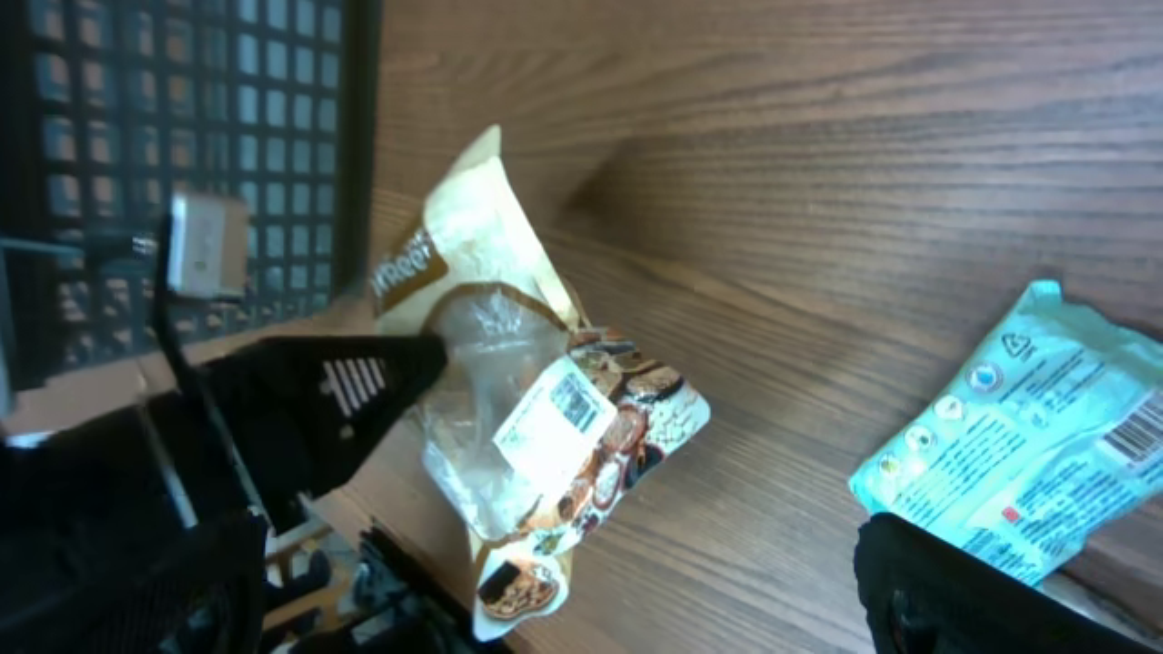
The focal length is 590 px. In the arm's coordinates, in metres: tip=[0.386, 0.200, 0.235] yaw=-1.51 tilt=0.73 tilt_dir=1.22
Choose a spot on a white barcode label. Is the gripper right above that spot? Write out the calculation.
White barcode label: at (564, 409)
Spot straight below the gripper: (903, 338)
Gap right in the picture ≈ -0.090 m
Gap up in the picture ≈ -0.021 m
Picture right, in the arm's axes = (cos(yaw), sin(yaw)) = (cos(-1.51), sin(-1.51)) = (0.061, -0.998)
Picture up, in the arm's axes = (-sin(yaw), cos(yaw)) = (0.998, 0.061)
Move = gap right × picture right + gap up × picture up = -0.090 × (0.061, -0.998) + (-0.021) × (0.998, 0.061) = (-0.026, 0.089) m
Target = tip + move = (0.386, 0.200) + (-0.026, 0.089) = (0.360, 0.289) m
Length of the move = √((-0.026)² + 0.089²) = 0.093 m
Lined up (within 0.02 m)? 0.093 ≥ 0.02, so no
